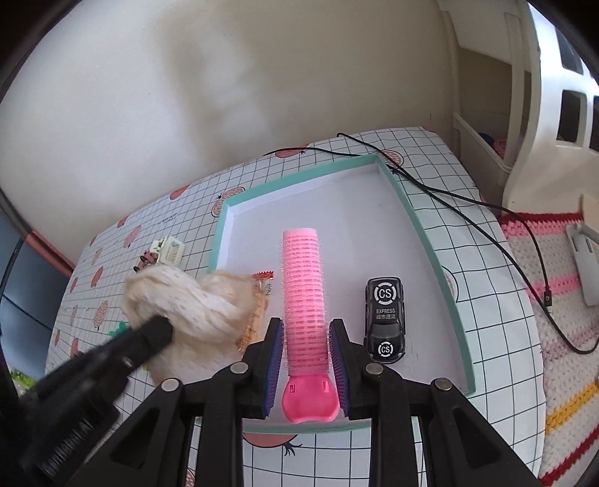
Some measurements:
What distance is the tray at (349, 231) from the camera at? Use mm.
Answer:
about 248 millimeters
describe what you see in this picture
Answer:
a black gripper has its fingers on either side of a pink bristly roller with a handle, over a white tray with a teal rim that also has a black toy car in it, on a white grid-patterned tablecloth with a bundle of cream fabric to the left.
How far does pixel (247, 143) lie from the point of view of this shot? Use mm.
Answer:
about 459 millimeters
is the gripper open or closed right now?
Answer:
partly open, around an object
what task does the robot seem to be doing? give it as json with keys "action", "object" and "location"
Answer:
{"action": "picking up or putting down", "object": "pink bristly roller", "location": "white tray with teal rim"}
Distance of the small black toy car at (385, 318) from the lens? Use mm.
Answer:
about 160 millimeters
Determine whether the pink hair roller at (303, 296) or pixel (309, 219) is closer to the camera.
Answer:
the pink hair roller at (303, 296)
